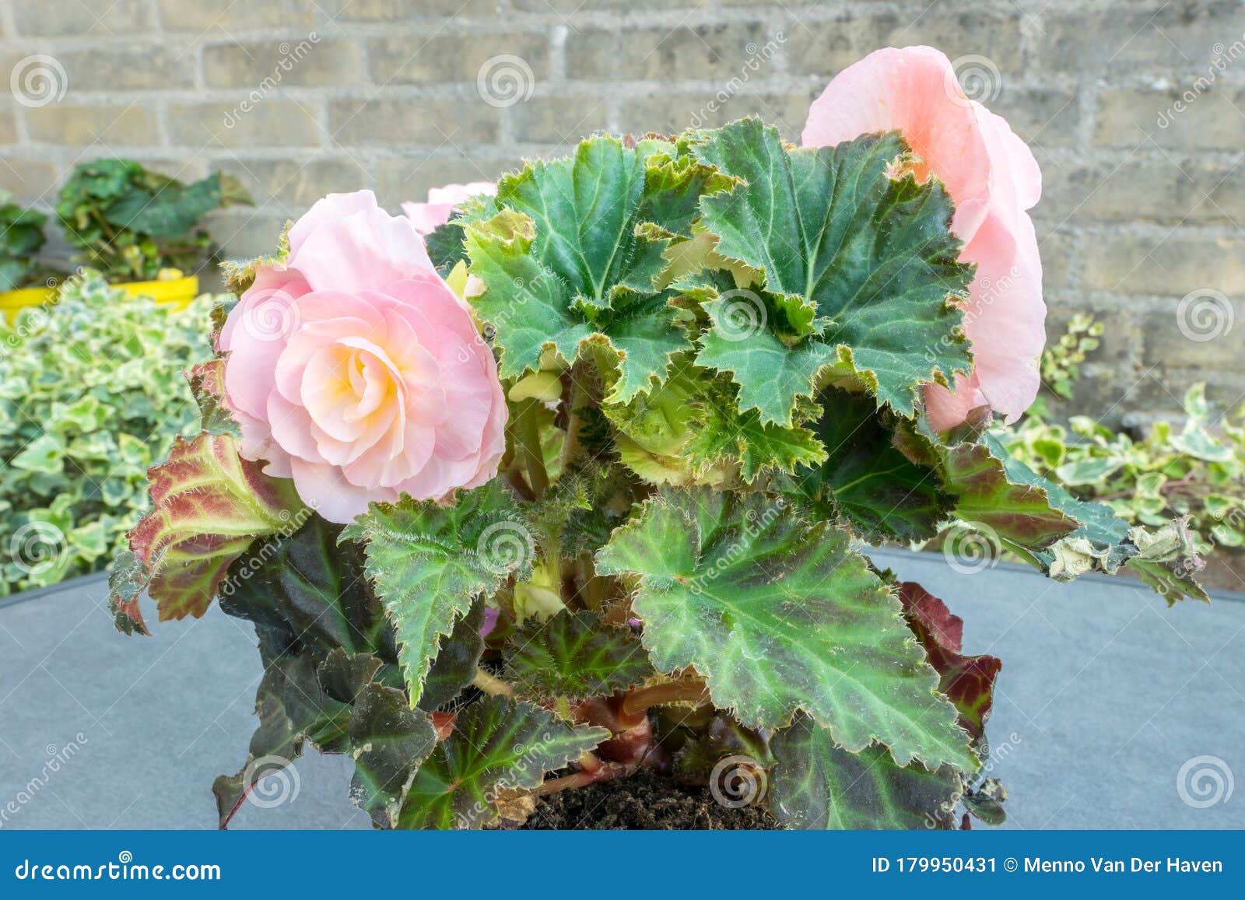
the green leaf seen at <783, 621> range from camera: 20.6 in
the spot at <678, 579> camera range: 20.8 in
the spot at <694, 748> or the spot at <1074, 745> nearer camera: The spot at <694, 748>
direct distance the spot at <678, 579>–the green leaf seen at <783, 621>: 1.5 in
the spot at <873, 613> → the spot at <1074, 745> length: 12.4 in
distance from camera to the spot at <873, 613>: 20.4 in
